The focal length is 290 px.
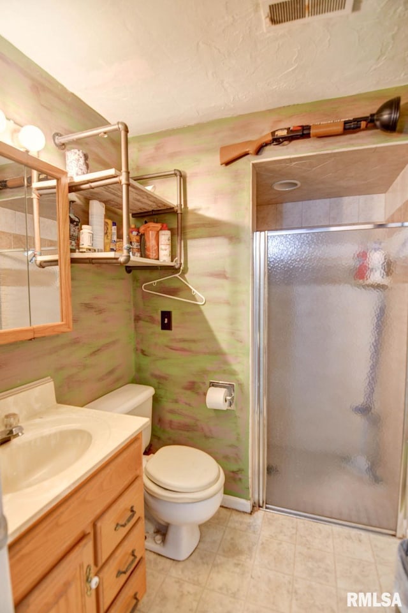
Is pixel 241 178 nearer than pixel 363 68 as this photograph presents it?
No

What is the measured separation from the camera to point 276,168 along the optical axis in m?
1.65

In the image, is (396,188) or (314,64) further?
(396,188)

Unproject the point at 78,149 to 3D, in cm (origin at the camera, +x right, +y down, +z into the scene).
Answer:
(-59, -74, 137)

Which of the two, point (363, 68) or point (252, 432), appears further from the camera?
point (252, 432)

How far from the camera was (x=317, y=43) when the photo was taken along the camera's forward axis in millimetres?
1146

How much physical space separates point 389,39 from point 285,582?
7.65 ft

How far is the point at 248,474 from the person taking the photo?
1.75m

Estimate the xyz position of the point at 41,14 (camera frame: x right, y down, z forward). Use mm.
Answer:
(-566, -1014, 1013)

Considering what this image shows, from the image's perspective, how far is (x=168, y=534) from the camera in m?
1.47

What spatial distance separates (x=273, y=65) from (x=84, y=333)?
59.5 inches

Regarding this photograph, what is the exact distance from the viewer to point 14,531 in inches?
24.9

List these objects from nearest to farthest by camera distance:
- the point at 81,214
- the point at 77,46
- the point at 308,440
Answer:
the point at 77,46 → the point at 81,214 → the point at 308,440

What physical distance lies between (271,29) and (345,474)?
2157 millimetres

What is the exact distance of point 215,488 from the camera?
135 cm

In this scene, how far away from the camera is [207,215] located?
67.8 inches

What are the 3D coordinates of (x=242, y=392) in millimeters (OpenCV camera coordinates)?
(227, 507, 1718)

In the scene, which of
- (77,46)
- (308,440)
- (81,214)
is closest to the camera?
(77,46)

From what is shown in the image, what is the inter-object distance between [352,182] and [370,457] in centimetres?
165

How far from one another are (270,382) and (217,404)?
0.36 m

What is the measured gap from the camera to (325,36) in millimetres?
1114

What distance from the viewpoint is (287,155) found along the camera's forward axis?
1.54 m

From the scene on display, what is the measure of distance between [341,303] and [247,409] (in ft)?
2.66
